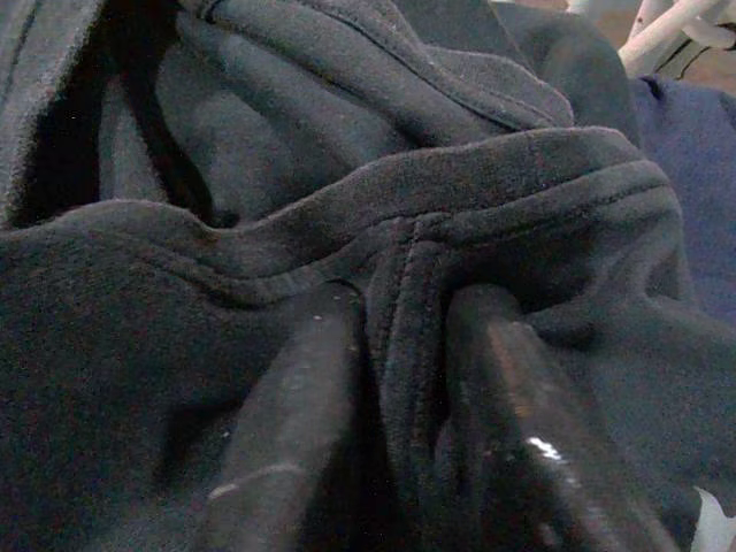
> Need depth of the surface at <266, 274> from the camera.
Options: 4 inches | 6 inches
4 inches
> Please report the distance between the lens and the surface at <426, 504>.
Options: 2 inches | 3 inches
3 inches
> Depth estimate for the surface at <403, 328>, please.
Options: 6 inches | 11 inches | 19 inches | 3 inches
3 inches
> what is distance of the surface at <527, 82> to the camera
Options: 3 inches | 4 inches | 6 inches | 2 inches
4 inches
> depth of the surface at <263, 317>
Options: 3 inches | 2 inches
3 inches
